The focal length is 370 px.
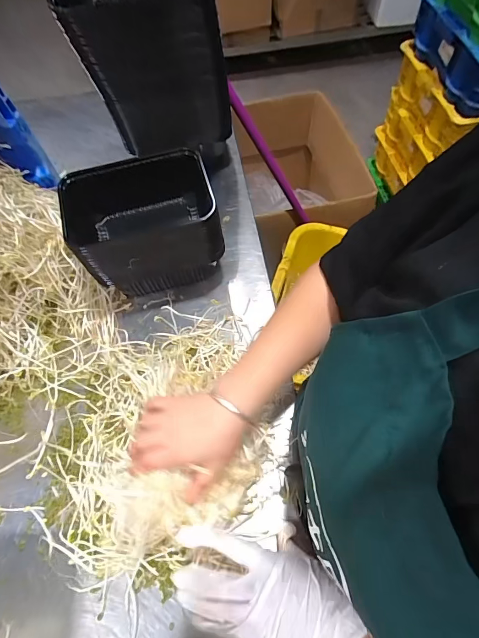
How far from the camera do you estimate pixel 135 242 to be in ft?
1.462

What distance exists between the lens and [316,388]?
0.935 ft

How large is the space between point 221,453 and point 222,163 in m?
0.557

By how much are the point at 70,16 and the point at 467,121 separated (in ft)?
2.919

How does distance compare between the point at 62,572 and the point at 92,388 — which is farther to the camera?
the point at 92,388

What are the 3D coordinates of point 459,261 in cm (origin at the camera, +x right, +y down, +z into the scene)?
(12.3, -3.1, 20.6)

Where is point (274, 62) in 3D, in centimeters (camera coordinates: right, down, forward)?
(21.9, -156.6, 242.3)

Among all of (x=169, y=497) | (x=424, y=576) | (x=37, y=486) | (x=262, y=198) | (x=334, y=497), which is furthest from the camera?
(x=262, y=198)

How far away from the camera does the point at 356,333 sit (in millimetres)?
251

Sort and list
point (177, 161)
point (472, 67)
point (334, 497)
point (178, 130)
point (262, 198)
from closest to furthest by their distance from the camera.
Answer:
point (334, 497) < point (177, 161) < point (178, 130) < point (472, 67) < point (262, 198)

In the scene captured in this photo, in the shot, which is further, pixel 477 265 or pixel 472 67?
pixel 472 67

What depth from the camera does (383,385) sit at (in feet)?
0.758

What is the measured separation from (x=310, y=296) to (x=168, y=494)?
0.245 metres

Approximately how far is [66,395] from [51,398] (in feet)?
0.063

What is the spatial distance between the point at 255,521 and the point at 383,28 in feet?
9.242

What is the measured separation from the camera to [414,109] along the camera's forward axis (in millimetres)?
1118

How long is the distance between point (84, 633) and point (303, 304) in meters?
0.405

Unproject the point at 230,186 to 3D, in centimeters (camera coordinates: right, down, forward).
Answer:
(-1.5, -23.2, 68.4)

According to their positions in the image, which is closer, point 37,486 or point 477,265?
point 477,265

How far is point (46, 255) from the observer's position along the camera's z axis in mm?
518

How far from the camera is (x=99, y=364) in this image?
0.505m

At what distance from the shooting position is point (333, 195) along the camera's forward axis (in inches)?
55.88

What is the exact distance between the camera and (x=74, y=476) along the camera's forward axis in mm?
419
